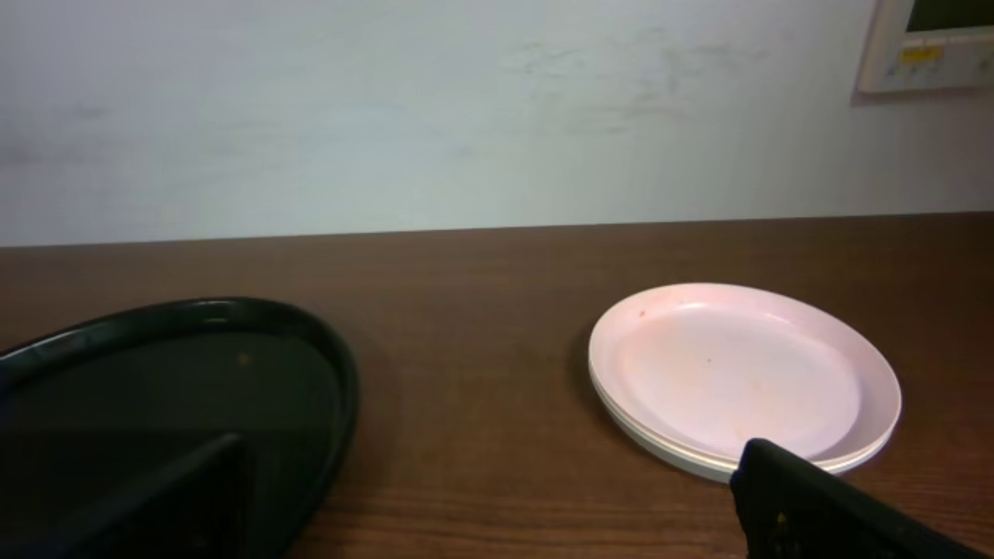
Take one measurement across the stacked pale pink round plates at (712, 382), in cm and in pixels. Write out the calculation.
True size ≈ 18.3 cm
Edges: (592, 382), (898, 382)
Size in pixels = 898 − 592 = 306 px
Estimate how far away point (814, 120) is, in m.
0.539
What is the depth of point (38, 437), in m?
0.358
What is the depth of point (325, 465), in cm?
31.4
